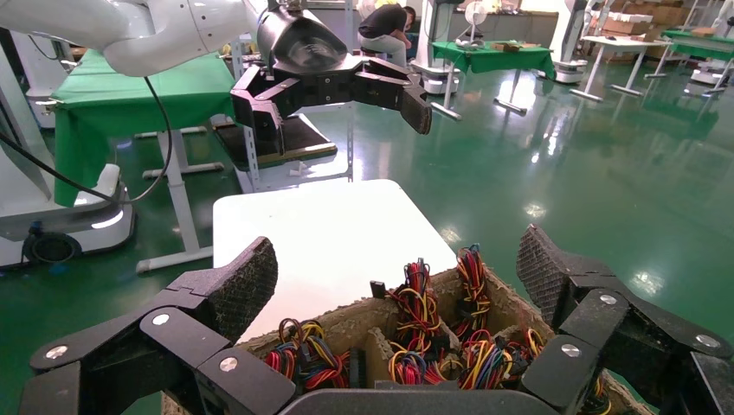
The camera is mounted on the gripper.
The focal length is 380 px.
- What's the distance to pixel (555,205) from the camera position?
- 2.29 m
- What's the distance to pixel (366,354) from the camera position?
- 0.45 m
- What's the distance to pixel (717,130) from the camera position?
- 3.25 m
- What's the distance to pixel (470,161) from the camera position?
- 2.75 m
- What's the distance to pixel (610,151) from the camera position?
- 2.91 m
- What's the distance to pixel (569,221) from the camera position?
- 2.16 m
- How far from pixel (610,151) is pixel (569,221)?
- 1.17 m
